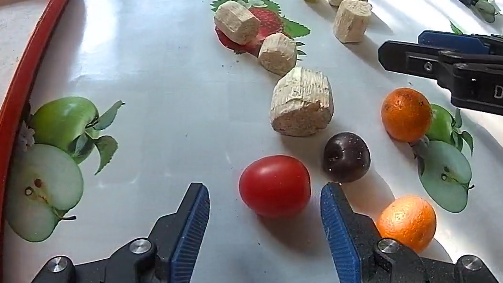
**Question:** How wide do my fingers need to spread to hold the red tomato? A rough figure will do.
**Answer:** 3 cm.

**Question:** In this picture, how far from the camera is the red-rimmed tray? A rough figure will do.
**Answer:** 13 cm.

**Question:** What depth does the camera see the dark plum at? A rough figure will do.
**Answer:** 15 cm.

